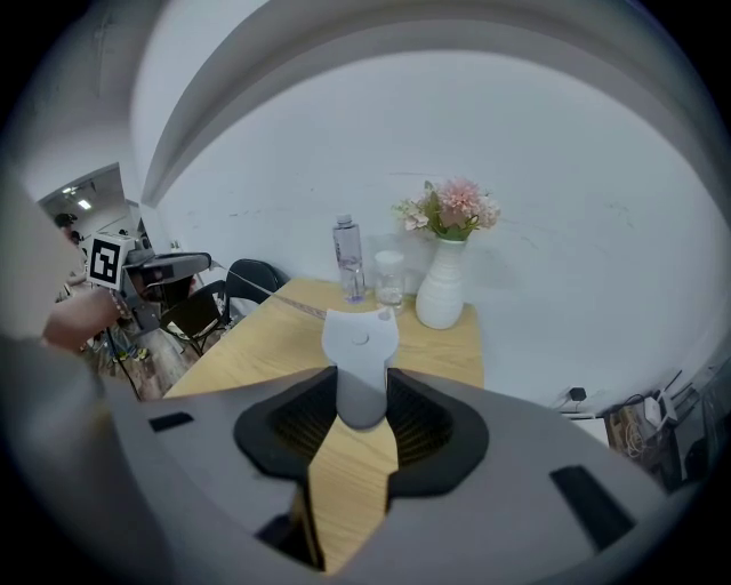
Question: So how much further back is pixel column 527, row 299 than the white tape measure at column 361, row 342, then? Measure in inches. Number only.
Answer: 9.1

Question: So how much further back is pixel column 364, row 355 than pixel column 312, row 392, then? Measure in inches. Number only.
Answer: 1.3

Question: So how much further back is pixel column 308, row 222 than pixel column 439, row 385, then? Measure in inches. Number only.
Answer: 15.7

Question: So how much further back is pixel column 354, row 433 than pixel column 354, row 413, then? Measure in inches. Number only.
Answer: 4.5

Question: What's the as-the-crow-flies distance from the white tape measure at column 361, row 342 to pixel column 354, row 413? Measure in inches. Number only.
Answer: 1.9

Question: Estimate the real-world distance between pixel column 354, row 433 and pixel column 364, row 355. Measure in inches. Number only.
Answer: 7.9

